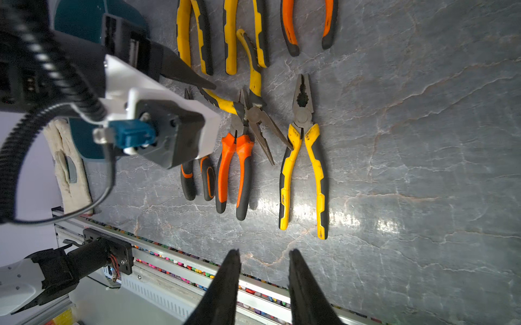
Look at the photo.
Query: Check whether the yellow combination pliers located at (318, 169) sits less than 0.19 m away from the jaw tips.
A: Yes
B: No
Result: A
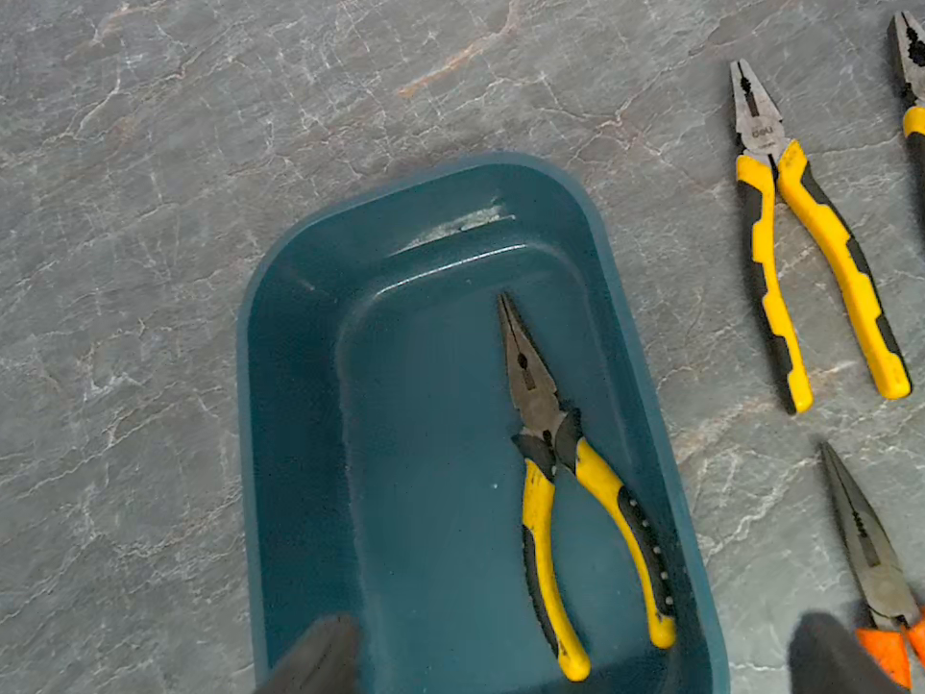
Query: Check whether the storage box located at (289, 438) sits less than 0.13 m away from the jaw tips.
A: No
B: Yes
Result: A
